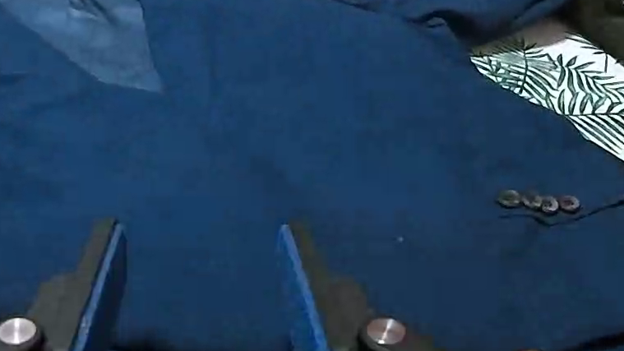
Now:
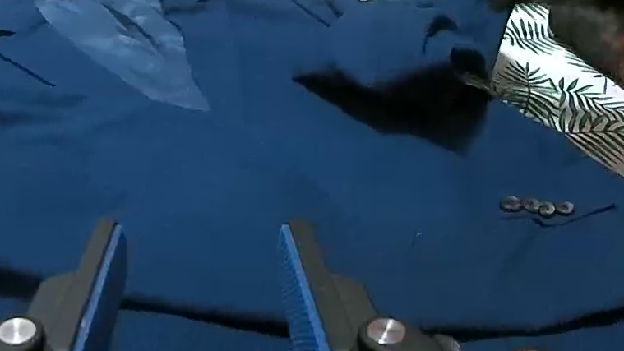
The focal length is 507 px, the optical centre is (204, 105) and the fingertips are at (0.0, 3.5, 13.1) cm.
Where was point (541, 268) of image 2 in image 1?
[544, 274]
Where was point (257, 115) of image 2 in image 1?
[224, 97]
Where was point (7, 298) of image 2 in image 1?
out of view
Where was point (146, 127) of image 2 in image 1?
[94, 112]
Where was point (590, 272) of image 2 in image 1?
[599, 281]
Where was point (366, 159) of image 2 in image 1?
[349, 149]
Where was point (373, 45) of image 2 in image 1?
[355, 18]
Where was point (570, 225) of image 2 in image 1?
[574, 224]
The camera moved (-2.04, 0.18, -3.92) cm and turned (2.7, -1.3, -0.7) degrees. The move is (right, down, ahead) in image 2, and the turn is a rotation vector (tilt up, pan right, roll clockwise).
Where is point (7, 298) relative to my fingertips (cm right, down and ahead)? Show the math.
Match in image 1: out of view, so can't triangulate
Estimated depth ≈ 17.9 cm
Right of the camera ≈ -7.8 cm
Down from the camera ≈ 7.6 cm
From the fingertips = (right, down, depth) − fingertips = (-7.8, 7.6, 17.9) − (0.0, 3.5, 13.1) = (-7.8, 4.1, 4.8) cm
If I closed now, would that point be between the fingertips? no
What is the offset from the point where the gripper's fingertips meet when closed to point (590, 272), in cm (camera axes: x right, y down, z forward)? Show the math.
Match in image 1: (599, 281)
Lens distortion: large, but it mostly cancels out here
With the camera's turn undone = (599, 281) rotated by (-2.7, 1.3, 0.7) degrees = (623, 317)
Disparity in y = 317 − 272 = 45 px
Pixels from centre = 317 − 105 = 212 px
Depth = (focal length × move down − pixels from centre × move ahead) / disparity = (507 × 0.18 − 212 × (-3.92)) / 45 = (91.26 − (-831.04)) / 45 = 922.3 / 45 = 20.5 cm
Right of the camera ≈ 21.1 cm
Down from the camera ≈ 9.1 cm
From the fingertips = (right, down, depth) − fingertips = (21.1, 9.1, 20.5) − (0.0, 3.5, 13.1) = (21.1, 5.6, 7.4) cm
If I closed now, would that point be between the fingertips? no
